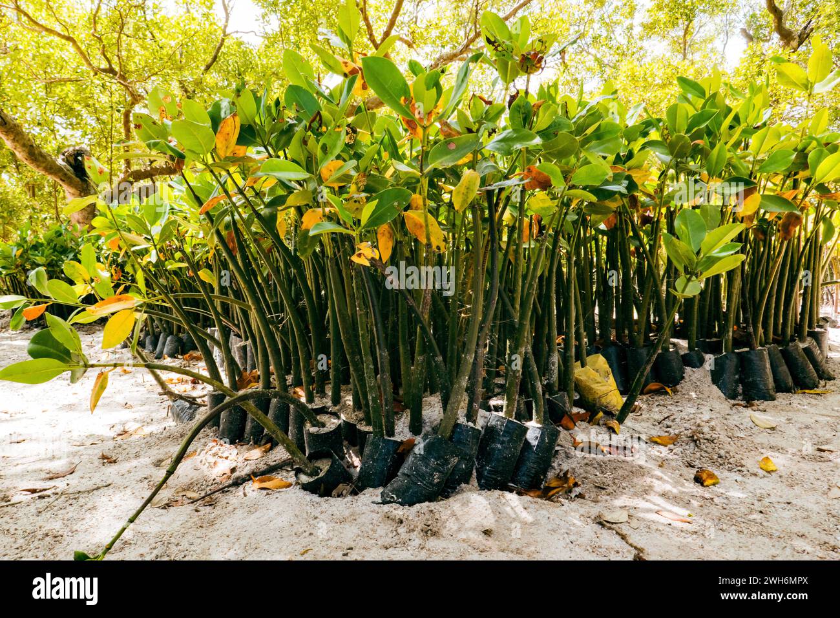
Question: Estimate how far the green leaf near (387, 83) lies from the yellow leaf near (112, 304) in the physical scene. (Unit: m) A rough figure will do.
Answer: 0.59 m

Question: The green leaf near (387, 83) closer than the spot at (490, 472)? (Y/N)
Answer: Y

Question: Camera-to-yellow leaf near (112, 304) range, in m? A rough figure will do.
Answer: 0.96 m

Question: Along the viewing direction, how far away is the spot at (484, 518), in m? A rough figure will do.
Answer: 1.06 m

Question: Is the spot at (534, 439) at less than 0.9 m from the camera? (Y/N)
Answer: N

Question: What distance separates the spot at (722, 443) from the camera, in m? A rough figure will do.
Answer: 1.40 m

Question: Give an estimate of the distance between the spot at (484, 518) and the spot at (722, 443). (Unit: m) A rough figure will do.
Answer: 0.72 m

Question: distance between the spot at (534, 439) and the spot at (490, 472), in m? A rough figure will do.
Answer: 0.12 m

